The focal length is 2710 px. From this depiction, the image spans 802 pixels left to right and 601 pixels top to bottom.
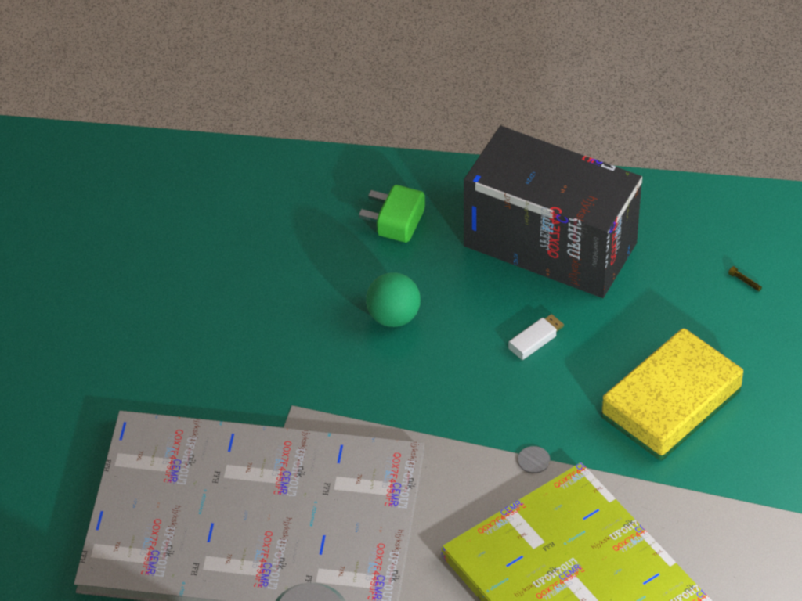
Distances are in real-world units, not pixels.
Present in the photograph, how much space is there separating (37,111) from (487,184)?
50.34 inches

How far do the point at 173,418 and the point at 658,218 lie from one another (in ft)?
1.433

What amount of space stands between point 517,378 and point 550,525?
0.494 feet

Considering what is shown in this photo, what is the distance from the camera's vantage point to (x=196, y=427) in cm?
206.4

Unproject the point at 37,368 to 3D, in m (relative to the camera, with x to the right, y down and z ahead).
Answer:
(-0.284, 0.054, 2.119)

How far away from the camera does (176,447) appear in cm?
205.2

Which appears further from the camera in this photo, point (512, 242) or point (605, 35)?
point (605, 35)

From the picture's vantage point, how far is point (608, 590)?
196.3cm

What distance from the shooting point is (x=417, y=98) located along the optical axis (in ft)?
10.812

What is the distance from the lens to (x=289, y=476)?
203.3 centimetres

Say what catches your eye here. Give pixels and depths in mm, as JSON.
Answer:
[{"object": "plug", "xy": [396, 212], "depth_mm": 2185}]

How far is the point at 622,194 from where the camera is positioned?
6.945ft

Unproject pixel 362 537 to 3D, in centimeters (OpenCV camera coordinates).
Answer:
(-2.9, 17.4, 199.7)

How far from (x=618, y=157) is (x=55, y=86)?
0.693 metres

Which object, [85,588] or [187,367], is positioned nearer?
[85,588]

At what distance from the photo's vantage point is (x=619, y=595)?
77.18 inches

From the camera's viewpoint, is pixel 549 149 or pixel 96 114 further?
pixel 96 114

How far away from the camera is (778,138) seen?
3243mm
